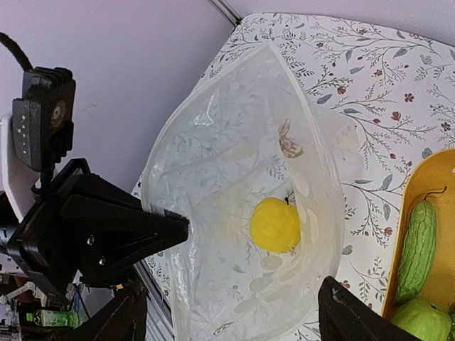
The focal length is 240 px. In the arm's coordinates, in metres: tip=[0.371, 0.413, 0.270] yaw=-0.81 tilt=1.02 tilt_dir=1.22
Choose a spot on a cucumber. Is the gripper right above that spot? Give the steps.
Cucumber: pixel (419, 248)
Where the gripper would land: (346, 269)
Offset right in the image ≈ 0.099 m
Offset up in the image ≈ 0.008 m
Image right, in the arm's axes = (cos(yaw), sin(yaw)) = (cos(-0.81), sin(-0.81)) = (0.689, -0.724)
Image up, in the arm's axes = (-sin(yaw), cos(yaw)) = (0.724, 0.689)
Move = offset right × image right + offset up × image up = 0.099 × (0.689, -0.724) + 0.008 × (0.724, 0.689) = (0.074, -0.066) m
Goal = tip + move = (0.371, 0.413) + (0.074, -0.066) = (0.445, 0.347) m
Distance to move = √(0.074² + (-0.066)²) = 0.099 m
Lined up (within 0.02 m)? 0.099 ≥ 0.02, so no
